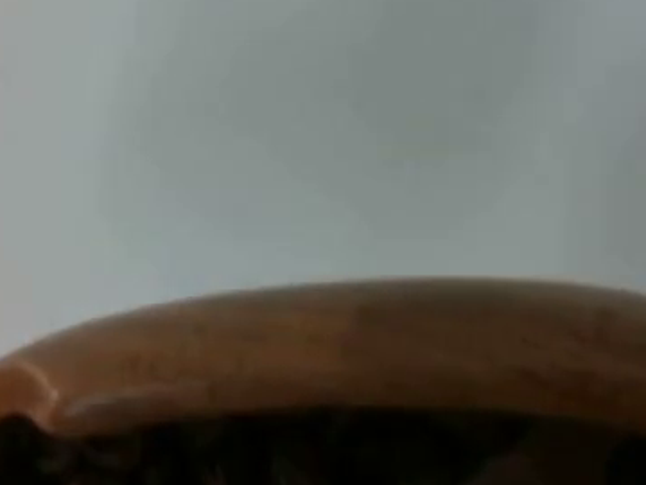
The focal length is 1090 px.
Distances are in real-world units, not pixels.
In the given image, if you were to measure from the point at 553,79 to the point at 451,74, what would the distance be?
25 mm

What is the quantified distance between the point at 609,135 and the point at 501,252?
0.125 ft

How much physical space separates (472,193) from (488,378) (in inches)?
5.89

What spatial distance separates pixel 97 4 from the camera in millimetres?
265

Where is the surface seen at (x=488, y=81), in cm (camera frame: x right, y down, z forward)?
(4.0, -3.9, 26.4)

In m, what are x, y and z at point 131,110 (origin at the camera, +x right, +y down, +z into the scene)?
(-0.046, -0.032, 0.265)

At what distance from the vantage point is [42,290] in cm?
26.7

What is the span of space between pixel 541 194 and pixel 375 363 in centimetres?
15.2

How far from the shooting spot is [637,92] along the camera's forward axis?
10.38 inches

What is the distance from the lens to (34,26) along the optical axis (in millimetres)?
265

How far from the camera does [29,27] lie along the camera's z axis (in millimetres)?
265

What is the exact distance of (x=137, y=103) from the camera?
0.265 m

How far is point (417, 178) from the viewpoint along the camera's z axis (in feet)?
0.869

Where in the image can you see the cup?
(374, 352)

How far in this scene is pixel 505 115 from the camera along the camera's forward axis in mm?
264
